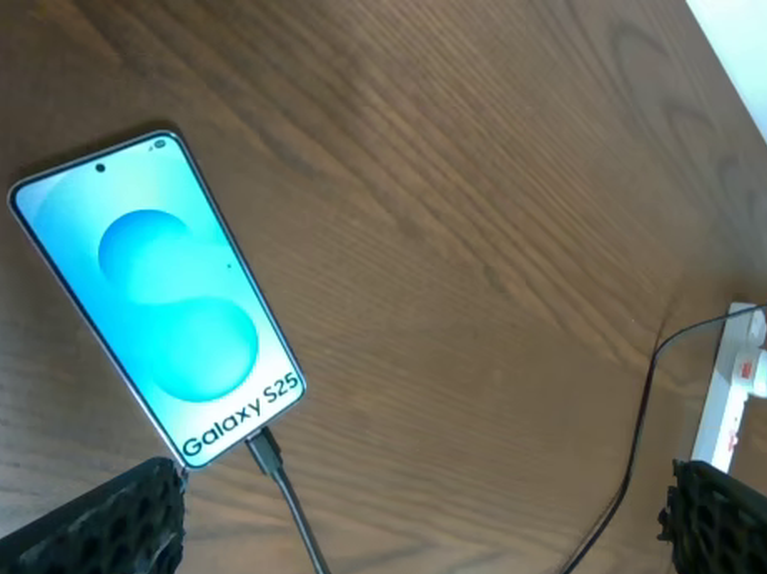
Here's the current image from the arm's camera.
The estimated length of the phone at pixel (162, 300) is fourteen centimetres.
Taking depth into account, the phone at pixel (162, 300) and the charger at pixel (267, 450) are ten centimetres apart.
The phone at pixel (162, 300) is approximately seven centimetres in width.
